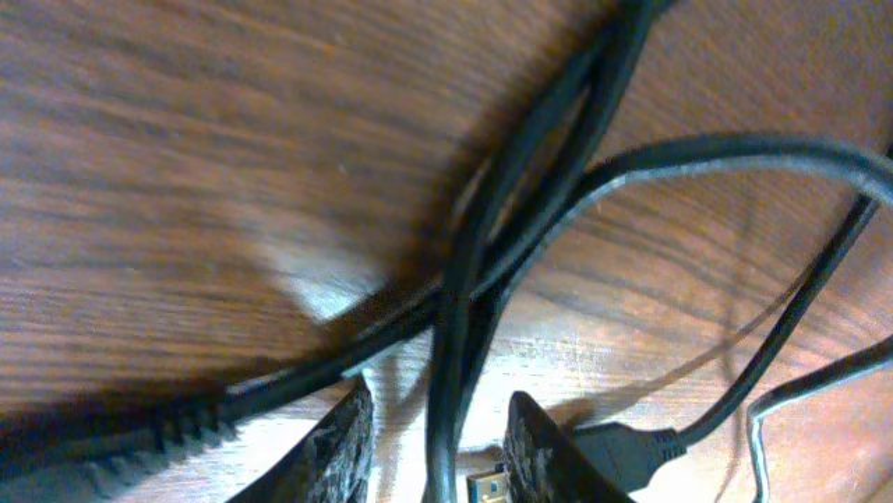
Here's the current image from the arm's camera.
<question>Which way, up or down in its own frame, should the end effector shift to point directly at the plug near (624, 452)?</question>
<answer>down</answer>
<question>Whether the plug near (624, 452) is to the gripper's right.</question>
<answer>yes</answer>
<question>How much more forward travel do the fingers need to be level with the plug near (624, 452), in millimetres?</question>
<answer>32mm</answer>
